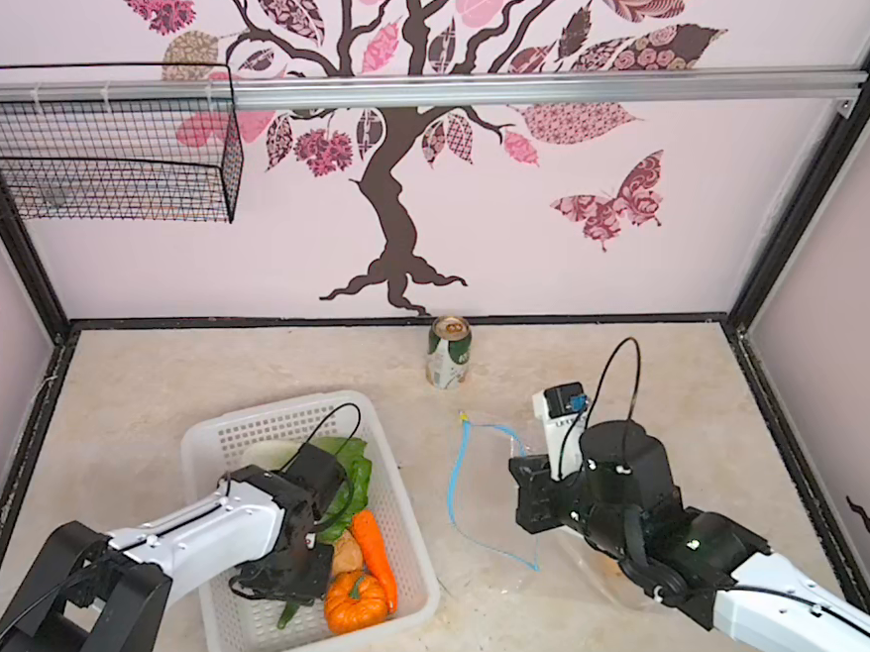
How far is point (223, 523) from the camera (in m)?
0.59
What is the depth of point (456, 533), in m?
0.83
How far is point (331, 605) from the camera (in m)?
0.86
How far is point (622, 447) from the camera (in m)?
0.58
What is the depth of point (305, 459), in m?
0.78
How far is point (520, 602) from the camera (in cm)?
92.0
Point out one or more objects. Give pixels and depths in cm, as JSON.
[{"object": "green beverage can", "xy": [448, 351], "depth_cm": 106.7}]
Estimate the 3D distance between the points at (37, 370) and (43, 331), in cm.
7.0
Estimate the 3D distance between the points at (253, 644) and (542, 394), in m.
0.48
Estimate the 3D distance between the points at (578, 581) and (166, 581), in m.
0.62
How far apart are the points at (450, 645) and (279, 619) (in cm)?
21.4
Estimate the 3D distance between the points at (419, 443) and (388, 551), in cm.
19.9
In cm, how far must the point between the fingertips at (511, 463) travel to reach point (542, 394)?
12.4
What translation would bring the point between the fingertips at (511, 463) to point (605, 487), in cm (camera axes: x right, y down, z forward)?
4.2, 0.0, -20.0
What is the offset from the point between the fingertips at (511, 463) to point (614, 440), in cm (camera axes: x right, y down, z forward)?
4.9, -4.0, -19.9
